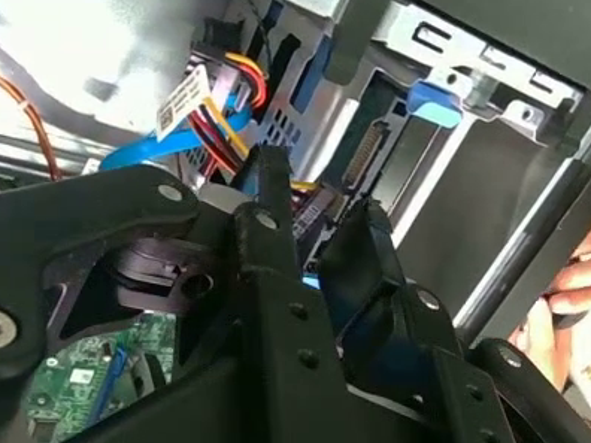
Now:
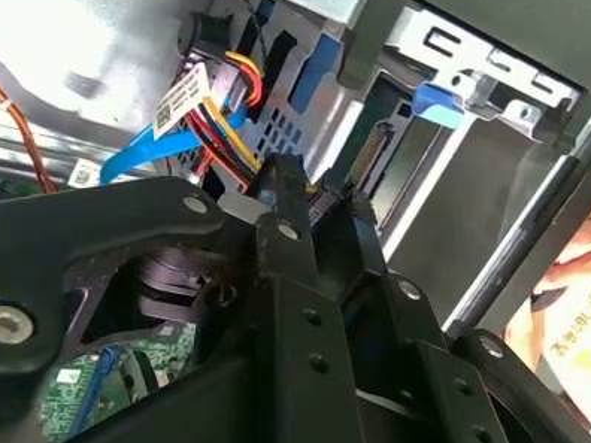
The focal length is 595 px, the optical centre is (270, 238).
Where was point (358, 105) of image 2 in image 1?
[354, 103]
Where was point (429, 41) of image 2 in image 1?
[417, 36]
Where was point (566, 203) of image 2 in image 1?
[572, 208]
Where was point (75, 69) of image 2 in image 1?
[94, 74]
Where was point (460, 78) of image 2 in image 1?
[456, 76]
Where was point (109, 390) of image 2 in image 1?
[120, 391]
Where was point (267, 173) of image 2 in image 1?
[252, 165]
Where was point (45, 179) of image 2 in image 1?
[58, 178]
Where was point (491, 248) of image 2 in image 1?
[495, 252]
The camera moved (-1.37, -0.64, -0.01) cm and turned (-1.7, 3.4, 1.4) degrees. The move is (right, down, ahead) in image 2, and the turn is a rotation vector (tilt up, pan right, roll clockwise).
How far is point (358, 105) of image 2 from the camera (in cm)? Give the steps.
In image 1: (354, 103)
Lens distortion: small
Corrected for the turn = (354, 103) rotated by (1.7, -3.4, -1.4) degrees = (315, 84)
Shift in x = 315 - 358 = -43 px
Pixels from centre = 315 - 270 = 45 px
Depth = (focal length × move right - pixels from centre × move ahead) / shift = (595 × (-1.37) - 45 × (-0.01)) / (-43) = (-815.15 - (-0.45)) / (-43) = -814.7 / (-43) = 18.9 cm
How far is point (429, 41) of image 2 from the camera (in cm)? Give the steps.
In image 1: (417, 36)
Lens distortion: small
Corrected for the turn = (417, 36) rotated by (1.7, -3.4, -1.4) degrees = (376, 16)
Shift in x = 376 - 429 = -53 px
Pixels from centre = 376 - 270 = 106 px
Depth = (focal length × move right - pixels from centre × move ahead) / shift = (595 × (-1.37) - 106 × (-0.01)) / (-53) = (-815.15 - (-1.06)) / (-53) = -814.09 / (-53) = 15.4 cm
